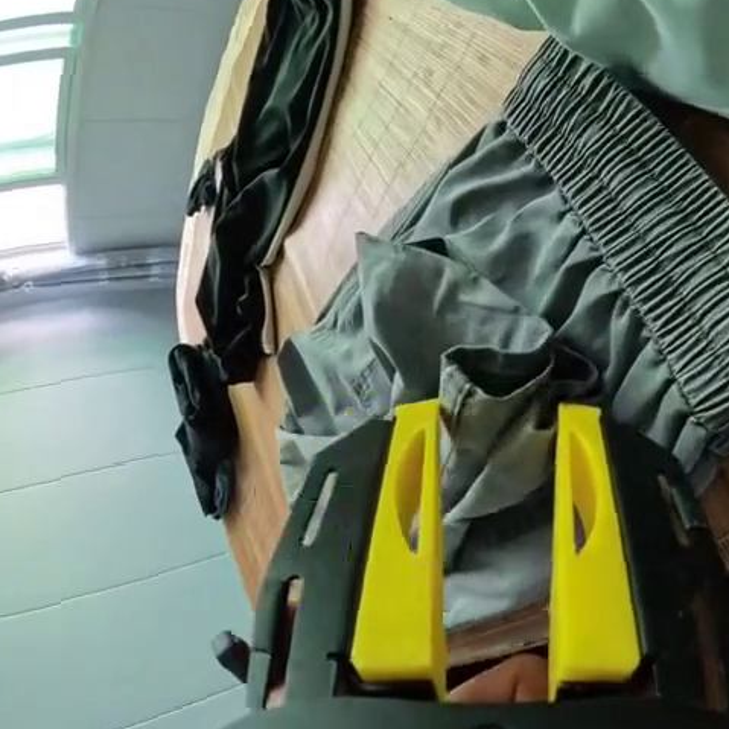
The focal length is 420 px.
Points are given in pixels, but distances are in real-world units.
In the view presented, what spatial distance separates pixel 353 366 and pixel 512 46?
32.8 centimetres

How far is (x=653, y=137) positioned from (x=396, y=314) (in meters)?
0.164

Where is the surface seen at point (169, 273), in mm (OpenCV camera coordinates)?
(-1257, -586, 2650)

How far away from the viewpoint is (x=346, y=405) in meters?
0.489

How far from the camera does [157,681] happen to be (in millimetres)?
1509

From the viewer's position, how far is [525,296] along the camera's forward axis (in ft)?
0.742

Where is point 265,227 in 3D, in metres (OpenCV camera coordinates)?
(-0.172, -0.226, 0.709)

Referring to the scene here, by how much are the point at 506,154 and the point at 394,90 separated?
25.8cm

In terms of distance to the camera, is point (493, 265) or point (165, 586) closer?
point (493, 265)

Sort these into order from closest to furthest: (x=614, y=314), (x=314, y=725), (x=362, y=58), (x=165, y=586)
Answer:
(x=314, y=725)
(x=614, y=314)
(x=362, y=58)
(x=165, y=586)

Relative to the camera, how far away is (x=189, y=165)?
2167 millimetres

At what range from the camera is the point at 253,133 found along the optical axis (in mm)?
701

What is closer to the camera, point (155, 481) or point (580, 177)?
point (580, 177)

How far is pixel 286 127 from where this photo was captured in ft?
2.078

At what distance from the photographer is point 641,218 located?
0.542 ft

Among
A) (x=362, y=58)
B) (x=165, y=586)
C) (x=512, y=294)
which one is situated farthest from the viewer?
(x=165, y=586)

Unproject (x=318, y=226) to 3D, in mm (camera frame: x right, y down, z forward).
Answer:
(-69, -188, 586)

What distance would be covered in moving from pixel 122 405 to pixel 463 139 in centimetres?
244.8

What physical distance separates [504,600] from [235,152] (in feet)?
2.602

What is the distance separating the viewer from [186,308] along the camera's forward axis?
1761 millimetres

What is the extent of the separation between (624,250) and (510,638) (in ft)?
1.007

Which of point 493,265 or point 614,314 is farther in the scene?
point 493,265

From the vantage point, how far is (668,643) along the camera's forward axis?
0.044 meters
